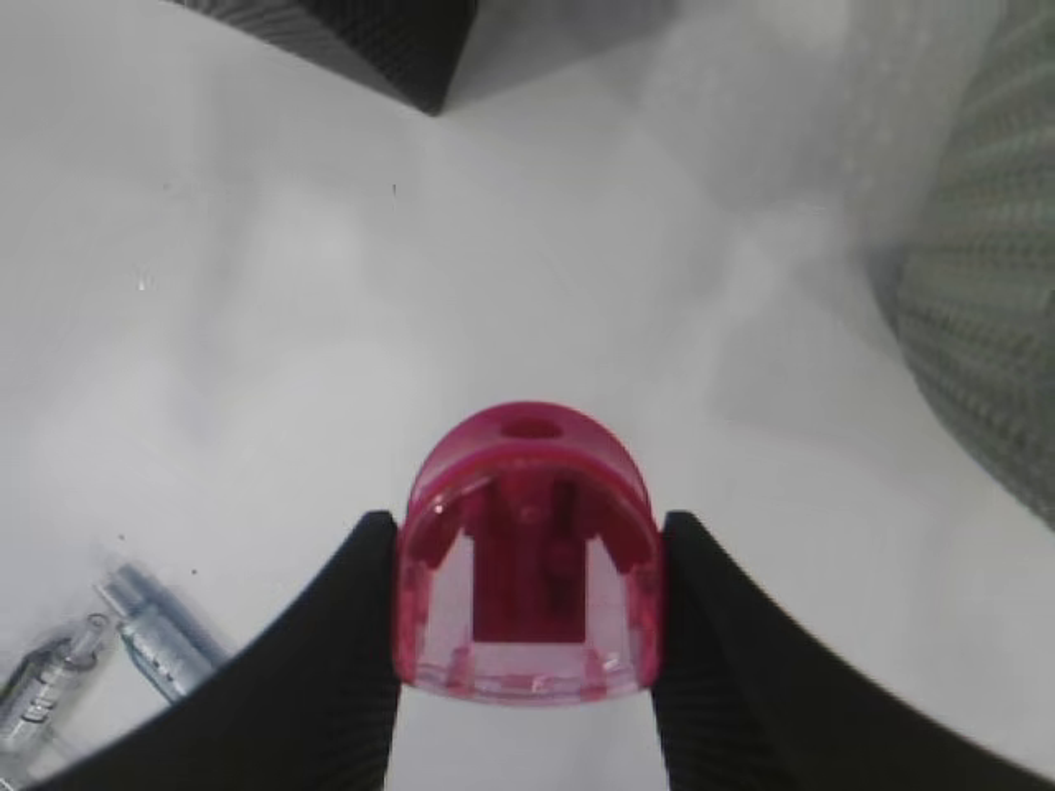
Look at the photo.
For the pink translucent pencil sharpener, is its width over 7.4 centimetres?
(A) No (B) Yes
A
Quick one: depth of the pen holder?
(A) 7.1 centimetres (B) 12.2 centimetres
B
